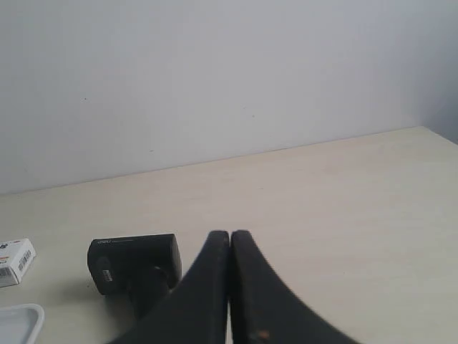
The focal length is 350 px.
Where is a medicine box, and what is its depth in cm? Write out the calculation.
Position in the image: (16, 261)
Opposite edges: (17, 239), (17, 284)
Span in the image = 284 − 239 = 45 px
Actual span ≈ 6.0 cm
Distance = focal length × actual span / span in the image = 350 × 6.0 / 45 = 46.7 cm
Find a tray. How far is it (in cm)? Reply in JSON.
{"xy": [18, 319], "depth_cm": 39.9}
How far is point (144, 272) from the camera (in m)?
0.361
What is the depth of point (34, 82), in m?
0.609
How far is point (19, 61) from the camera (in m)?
0.590
